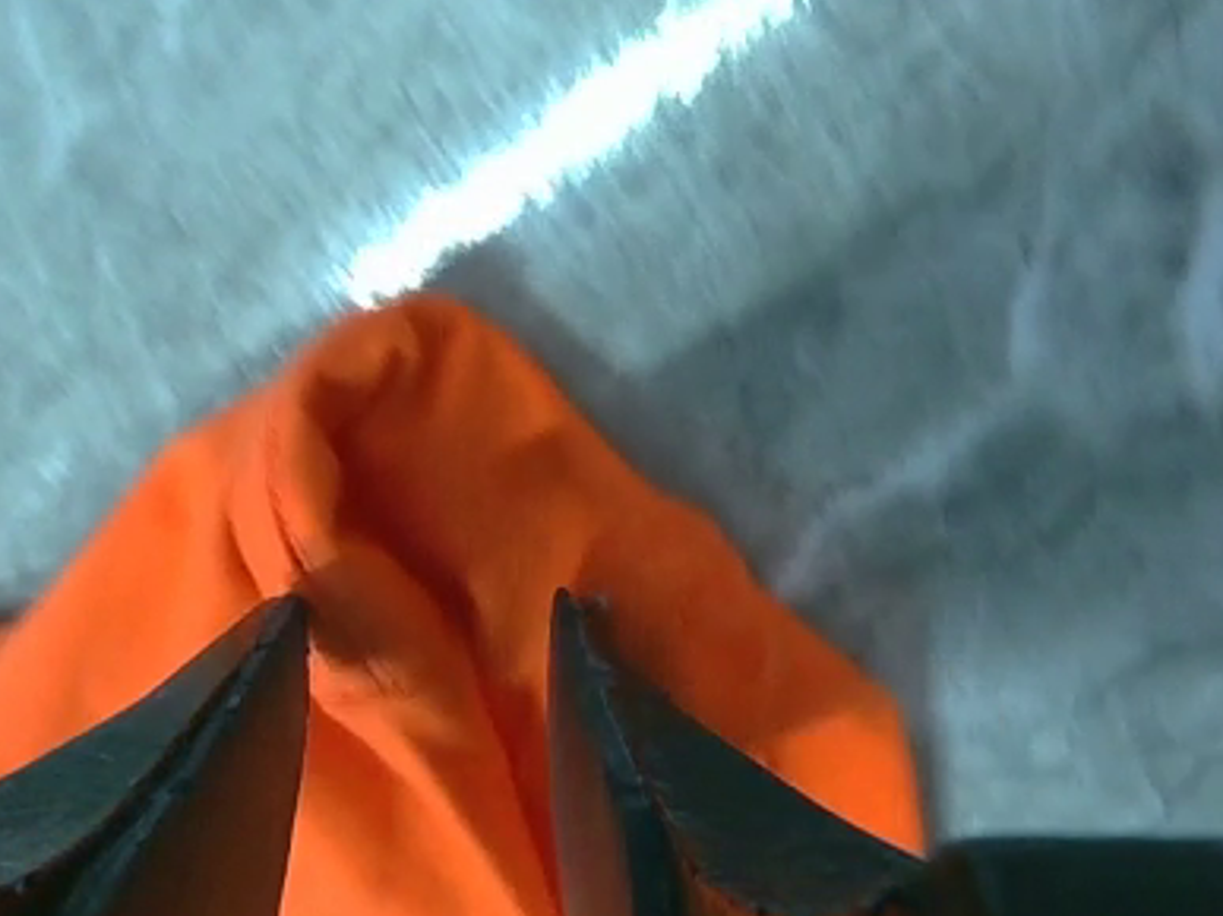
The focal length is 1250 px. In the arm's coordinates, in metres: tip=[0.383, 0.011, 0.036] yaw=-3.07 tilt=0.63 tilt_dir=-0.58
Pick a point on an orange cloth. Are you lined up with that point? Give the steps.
Orange cloth: pixel (412, 475)
Spot straight below the gripper: (433, 621)
Gap right in the image ~ -0.007 m
Gap up in the image ~ 0.016 m
Image right, in the arm's axes = (cos(yaw), sin(yaw)) = (cos(-3.07), sin(-3.07)) = (-0.997, -0.072)
Image up, in the arm's axes = (-sin(yaw), cos(yaw)) = (0.072, -0.997)
Move = gap right * image right + gap up * image up = -0.007 * (-0.997, -0.072) + 0.016 * (0.072, -0.997) = (0.008, -0.015) m
New position = tip + move = (0.383, 0.011) + (0.008, -0.015) = (0.391, -0.004) m
Distance to move = sqrt(0.008**2 + (-0.015)**2) = 0.017 m
Lined up (within 0.02 m)? 0.017 < 0.02, so yes
